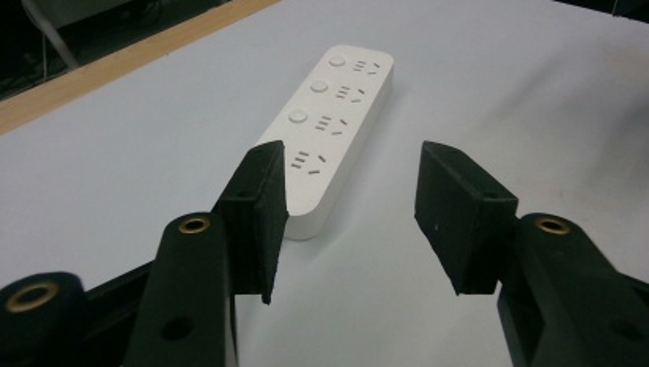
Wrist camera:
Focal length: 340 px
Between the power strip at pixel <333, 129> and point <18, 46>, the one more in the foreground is the power strip at pixel <333, 129>.
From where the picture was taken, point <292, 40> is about 41.6 cm away.
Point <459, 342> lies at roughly 19.7 cm from the camera.
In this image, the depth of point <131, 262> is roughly 24.0 cm.
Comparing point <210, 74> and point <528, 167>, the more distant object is point <210, 74>.
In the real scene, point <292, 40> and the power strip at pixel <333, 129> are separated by 20.2 cm, point to point.
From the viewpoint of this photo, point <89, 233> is 25.7 cm away.
